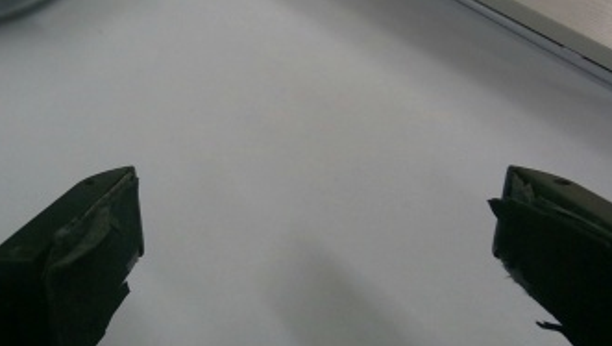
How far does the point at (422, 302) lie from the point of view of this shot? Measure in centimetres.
Roughly 14.9 centimetres.
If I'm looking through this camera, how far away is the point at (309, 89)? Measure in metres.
It's about 0.199 metres away.
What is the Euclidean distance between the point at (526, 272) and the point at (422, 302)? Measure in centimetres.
Close to 6.8 centimetres.
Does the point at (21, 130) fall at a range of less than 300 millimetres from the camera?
Yep
